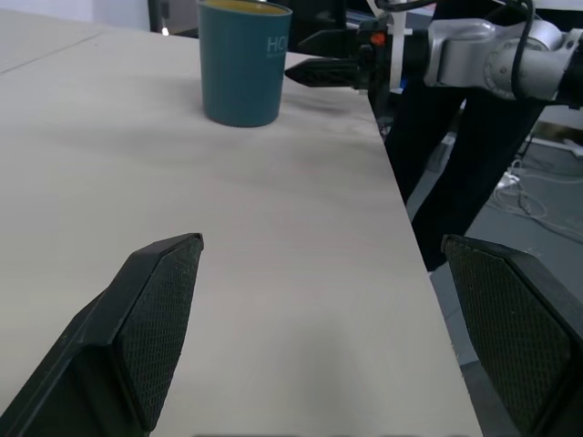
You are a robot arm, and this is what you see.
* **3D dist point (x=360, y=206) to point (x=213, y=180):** 10.7 centimeters
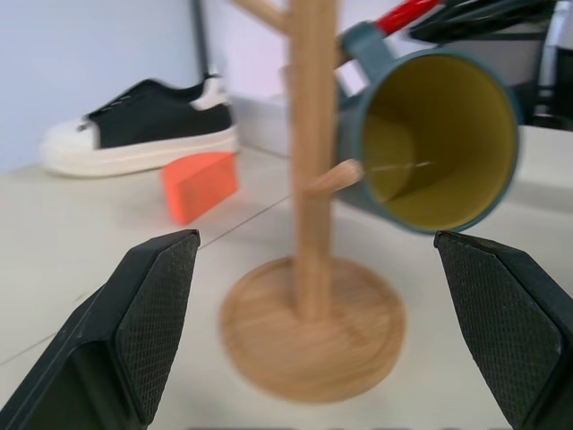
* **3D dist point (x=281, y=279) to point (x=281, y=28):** 17.5 centimeters
